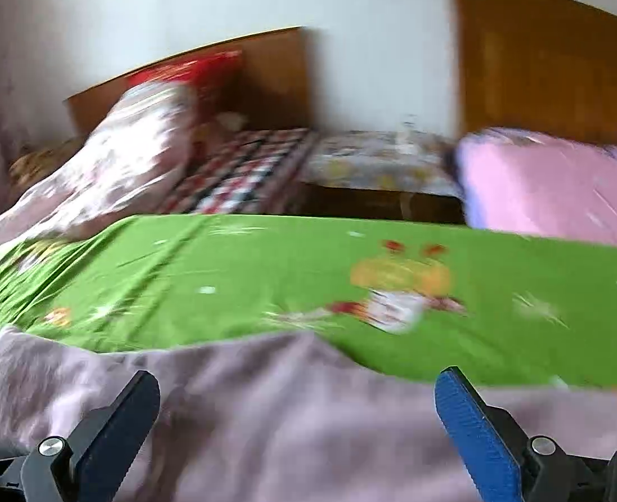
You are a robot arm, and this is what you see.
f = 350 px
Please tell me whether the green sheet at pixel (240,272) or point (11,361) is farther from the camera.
The green sheet at pixel (240,272).
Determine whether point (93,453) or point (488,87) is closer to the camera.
Point (93,453).
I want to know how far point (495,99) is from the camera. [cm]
108.6 centimetres.
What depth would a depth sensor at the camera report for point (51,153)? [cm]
162.5 centimetres.
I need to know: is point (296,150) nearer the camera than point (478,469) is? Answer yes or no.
No.
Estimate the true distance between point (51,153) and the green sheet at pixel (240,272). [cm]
201.9 centimetres.
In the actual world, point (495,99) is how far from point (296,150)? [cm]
78.8 centimetres.
